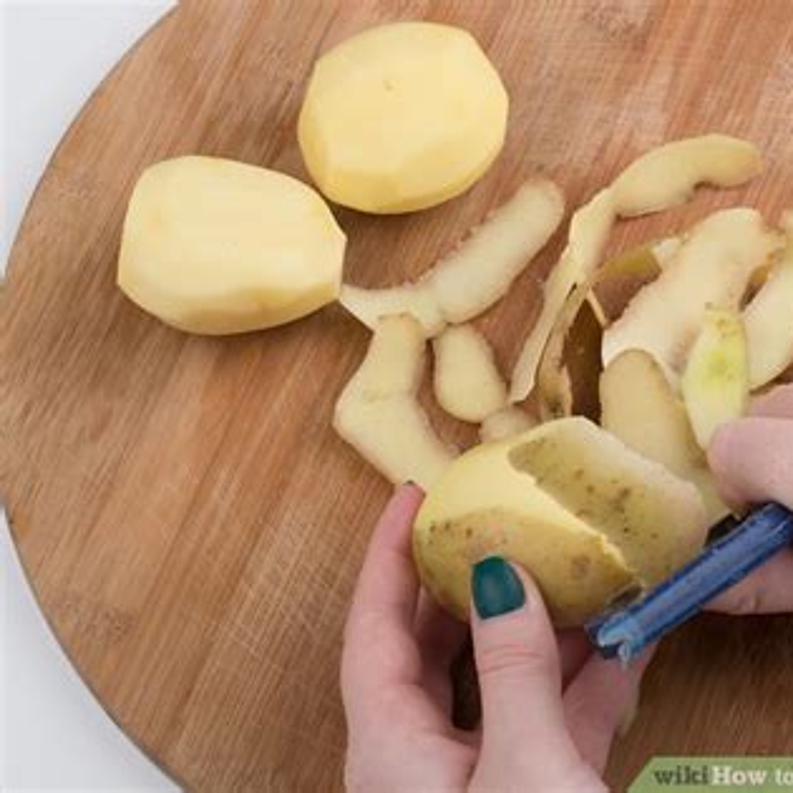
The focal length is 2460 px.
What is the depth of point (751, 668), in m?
0.718
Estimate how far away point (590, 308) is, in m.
0.732
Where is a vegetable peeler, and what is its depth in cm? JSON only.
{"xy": [761, 529], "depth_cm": 65.2}
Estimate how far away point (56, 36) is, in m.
0.831
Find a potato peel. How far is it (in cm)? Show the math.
Location: (630, 200)
Edge pixels: (509, 388), (716, 137)
Apparent span = sqrt((716 - 509)^2 + (388 - 137)^2) = 325 px
Real span ≈ 10.0 cm
Depth = focal length * real span / apparent span = 2460 * 10.0 / 325 = 75.7 cm
